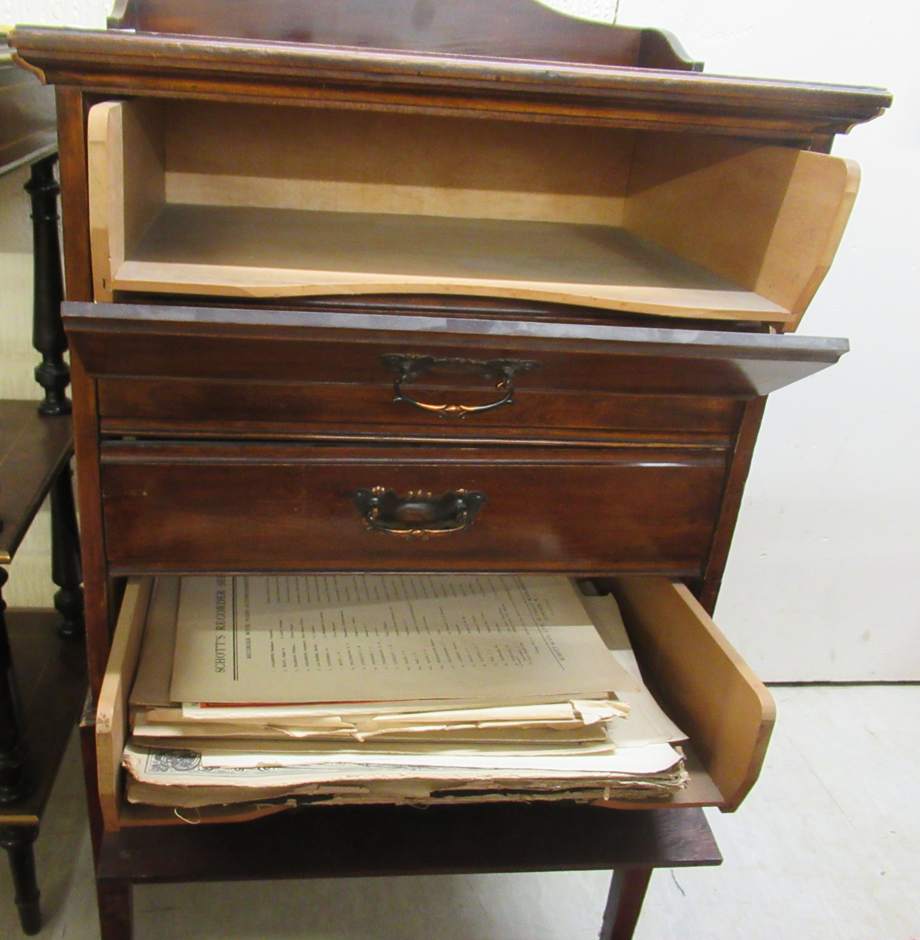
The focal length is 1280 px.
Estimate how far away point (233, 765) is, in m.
0.791
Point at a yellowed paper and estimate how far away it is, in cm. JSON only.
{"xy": [385, 639], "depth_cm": 89.4}
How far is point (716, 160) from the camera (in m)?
0.864
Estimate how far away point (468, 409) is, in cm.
77.2
